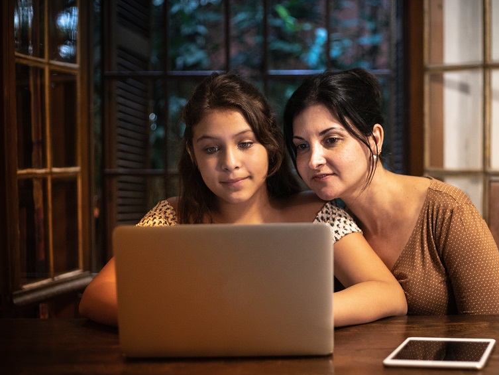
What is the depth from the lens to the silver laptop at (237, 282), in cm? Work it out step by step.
Opposite edges: (117, 292), (333, 289)
Real size parallel to the image plane ≈ 30.3 cm
Size in the image = √((333 - 117)² + (292 - 289)²) = 216 px
Focal length ≈ 640 px
Distance from the camera = focal length × real size / size in the image = 640 × 30.3 / 216 = 89.8 cm
